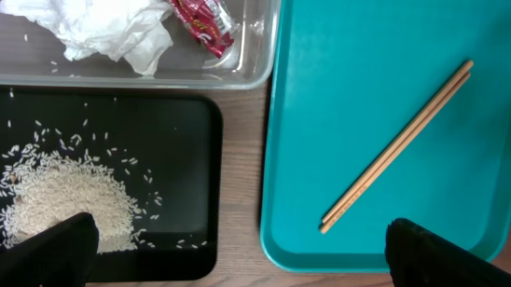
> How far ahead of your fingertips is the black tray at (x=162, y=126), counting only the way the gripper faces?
21 centimeters
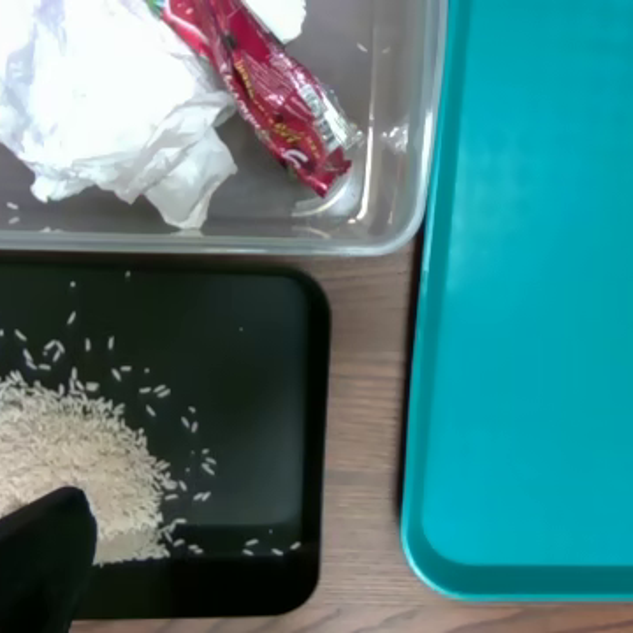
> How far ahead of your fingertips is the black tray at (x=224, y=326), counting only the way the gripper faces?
21 centimeters
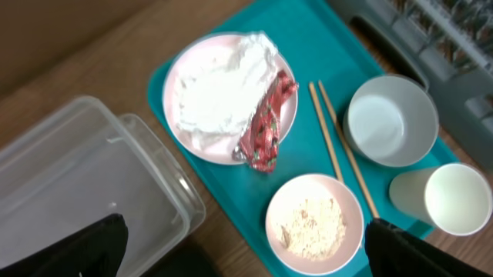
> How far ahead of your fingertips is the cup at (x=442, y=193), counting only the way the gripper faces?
15 centimeters
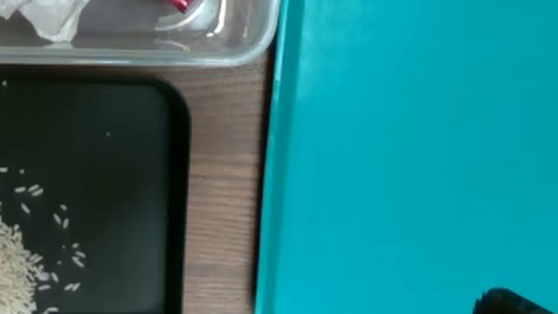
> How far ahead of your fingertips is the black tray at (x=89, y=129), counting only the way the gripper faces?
21 centimeters
